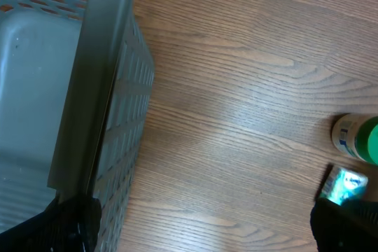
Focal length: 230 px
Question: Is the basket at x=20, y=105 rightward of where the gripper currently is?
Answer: Nope

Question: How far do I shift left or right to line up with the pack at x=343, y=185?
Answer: Right: 22.7 cm

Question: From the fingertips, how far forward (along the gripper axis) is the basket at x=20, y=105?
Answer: 26.3 cm

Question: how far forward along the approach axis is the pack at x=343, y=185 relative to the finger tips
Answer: 21.5 cm

